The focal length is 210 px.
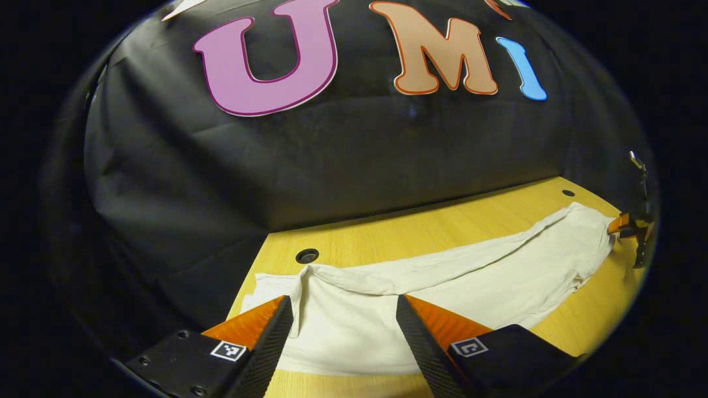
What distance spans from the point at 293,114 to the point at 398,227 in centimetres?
36.3

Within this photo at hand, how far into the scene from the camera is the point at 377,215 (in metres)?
0.545

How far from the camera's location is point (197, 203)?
40.3 cm

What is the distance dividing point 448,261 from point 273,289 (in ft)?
1.042

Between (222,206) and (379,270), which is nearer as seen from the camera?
(379,270)

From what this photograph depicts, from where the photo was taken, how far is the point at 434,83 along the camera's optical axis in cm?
36.8

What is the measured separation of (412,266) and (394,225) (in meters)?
0.162

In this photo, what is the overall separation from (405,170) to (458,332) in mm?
430

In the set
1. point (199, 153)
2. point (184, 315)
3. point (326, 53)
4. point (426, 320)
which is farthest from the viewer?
point (184, 315)

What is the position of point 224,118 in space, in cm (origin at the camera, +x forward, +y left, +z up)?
(33.3, 25.5, 18.8)

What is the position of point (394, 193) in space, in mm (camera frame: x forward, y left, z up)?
(507, -98, 15)

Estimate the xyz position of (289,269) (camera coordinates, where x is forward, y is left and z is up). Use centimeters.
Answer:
(39.3, 13.1, -16.2)

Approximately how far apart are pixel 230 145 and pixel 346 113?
0.807 ft

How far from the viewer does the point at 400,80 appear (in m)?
0.357

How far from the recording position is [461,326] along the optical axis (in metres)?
0.084

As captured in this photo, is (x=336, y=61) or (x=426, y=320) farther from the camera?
(x=336, y=61)

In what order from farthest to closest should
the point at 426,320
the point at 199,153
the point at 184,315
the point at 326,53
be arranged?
the point at 184,315
the point at 199,153
the point at 326,53
the point at 426,320

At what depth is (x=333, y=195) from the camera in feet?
1.592

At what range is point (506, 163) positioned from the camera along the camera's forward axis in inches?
19.87

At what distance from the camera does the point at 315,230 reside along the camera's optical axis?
0.523 meters

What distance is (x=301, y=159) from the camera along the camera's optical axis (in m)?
0.423

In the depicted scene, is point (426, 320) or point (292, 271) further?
point (292, 271)

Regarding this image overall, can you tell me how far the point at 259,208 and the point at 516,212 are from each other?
2.167 ft
